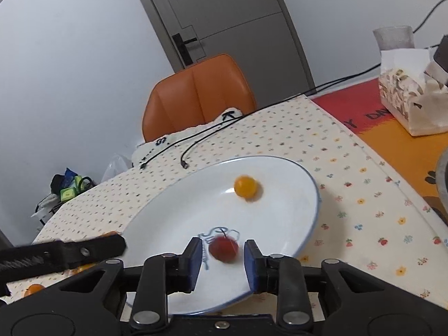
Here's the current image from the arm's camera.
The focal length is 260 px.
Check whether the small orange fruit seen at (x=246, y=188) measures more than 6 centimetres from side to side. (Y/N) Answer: N.
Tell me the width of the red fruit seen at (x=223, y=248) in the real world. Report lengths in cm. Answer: 2.5
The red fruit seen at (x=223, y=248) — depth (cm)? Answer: 21.1
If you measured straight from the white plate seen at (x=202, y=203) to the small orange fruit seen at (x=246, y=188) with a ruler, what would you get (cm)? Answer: 6.1
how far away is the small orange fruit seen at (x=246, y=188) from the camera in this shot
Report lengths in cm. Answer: 27.1
